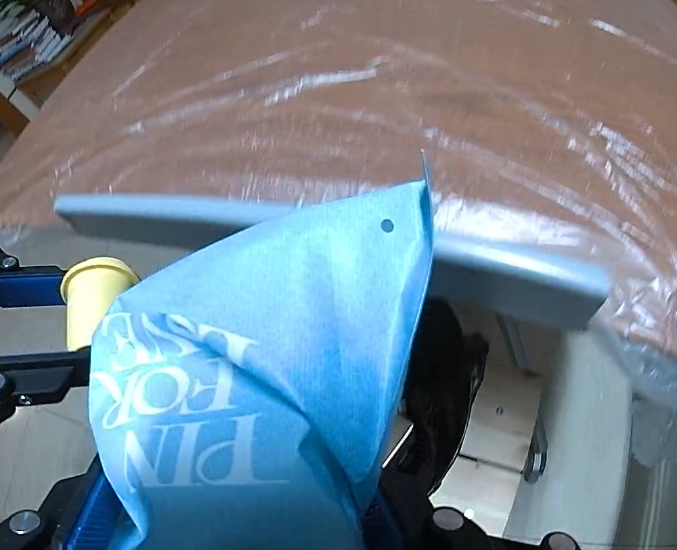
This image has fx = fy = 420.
### What depth would a depth sensor at the camera report for point (328, 217) (inches)? Tell me briefly.
3.8 in.

### From where this photo was taken, how far away is the blue bag at (258, 439) (inches)? Answer in a sentence.
It's 2.8 in away.

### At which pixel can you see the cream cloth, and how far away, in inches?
I don't see the cream cloth anywhere in the frame.

